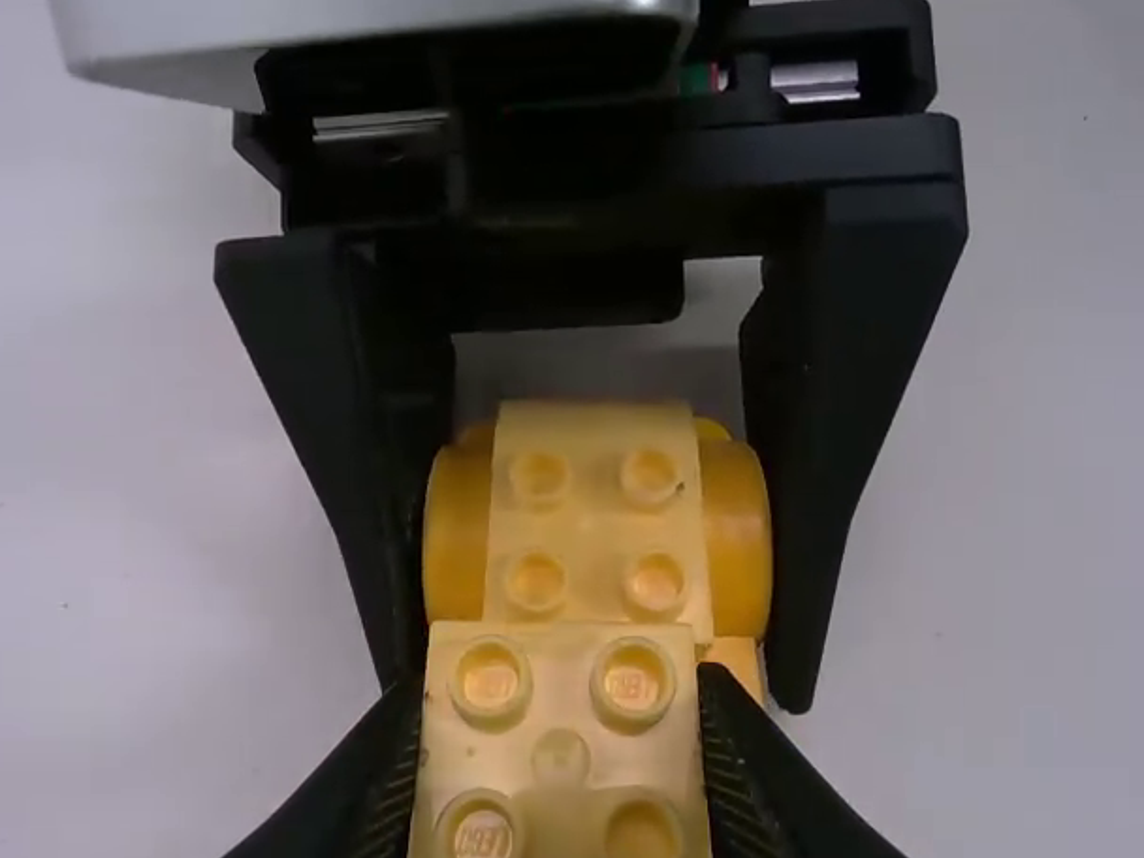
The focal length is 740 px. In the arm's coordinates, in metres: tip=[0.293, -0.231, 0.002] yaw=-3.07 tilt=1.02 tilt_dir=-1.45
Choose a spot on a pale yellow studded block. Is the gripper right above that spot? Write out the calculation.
Pale yellow studded block: pixel (557, 753)
Where the gripper would land: (561, 710)
Gap right in the picture: about 0.000 m
Gap up in the picture: about -0.007 m
Picture right, in the arm's axes = (cos(yaw), sin(yaw)) = (cos(-3.07), sin(-3.07)) = (-0.997, -0.072)
Picture up, in the arm's axes = (-sin(yaw), cos(yaw)) = (0.072, -0.997)
Move = gap right * picture right + gap up * picture up = 0.000 * (-0.997, -0.072) + (-0.007) * (0.072, -0.997) = (-0.001, 0.007) m
Target = tip + move = (0.293, -0.231) + (-0.001, 0.007) = (0.292, -0.224) m
Distance to move = sqrt((-0.001)^2 + 0.007^2) = 0.007 m
Lined up (within 0.02 m)? 0.007 < 0.02, so yes
